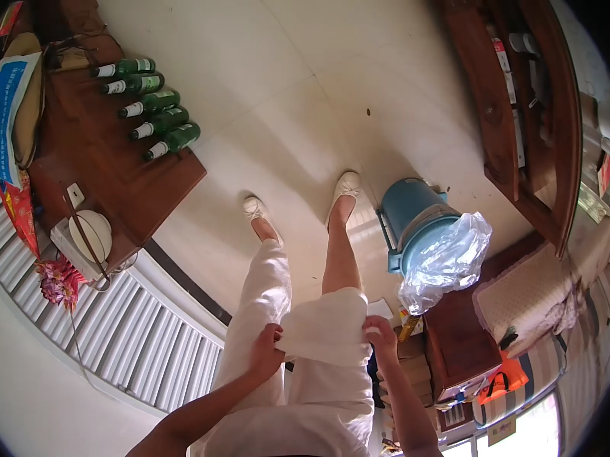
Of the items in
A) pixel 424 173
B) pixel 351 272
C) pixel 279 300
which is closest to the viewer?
pixel 351 272

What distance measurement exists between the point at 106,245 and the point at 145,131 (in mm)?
318

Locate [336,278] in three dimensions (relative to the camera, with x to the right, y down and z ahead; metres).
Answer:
(0.085, 0.132, 0.609)

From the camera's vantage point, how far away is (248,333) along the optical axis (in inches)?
21.79

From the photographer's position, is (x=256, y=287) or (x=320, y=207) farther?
(x=320, y=207)

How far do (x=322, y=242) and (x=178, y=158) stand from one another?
629 millimetres

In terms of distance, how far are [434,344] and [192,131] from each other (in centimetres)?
127.8

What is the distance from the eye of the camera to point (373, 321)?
486 millimetres

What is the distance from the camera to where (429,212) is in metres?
0.566

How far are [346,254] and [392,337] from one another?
0.296m

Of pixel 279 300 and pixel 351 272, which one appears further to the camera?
pixel 279 300

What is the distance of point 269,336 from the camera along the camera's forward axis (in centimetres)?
44.8

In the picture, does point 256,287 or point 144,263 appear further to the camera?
point 144,263

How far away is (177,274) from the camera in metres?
1.026

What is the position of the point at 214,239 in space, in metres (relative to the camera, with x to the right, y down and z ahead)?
(-0.452, 0.053, 1.113)

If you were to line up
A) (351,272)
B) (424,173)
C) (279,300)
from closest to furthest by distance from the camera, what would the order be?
(351,272), (279,300), (424,173)

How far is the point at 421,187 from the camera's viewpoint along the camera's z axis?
2.396ft

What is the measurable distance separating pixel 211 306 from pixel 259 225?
646mm

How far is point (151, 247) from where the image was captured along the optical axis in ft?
2.985

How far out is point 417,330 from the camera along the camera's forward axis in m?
1.150

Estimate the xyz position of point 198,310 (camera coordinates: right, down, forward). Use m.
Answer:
(-0.531, 0.416, 1.047)

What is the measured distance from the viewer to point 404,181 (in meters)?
0.784

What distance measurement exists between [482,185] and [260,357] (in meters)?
1.012
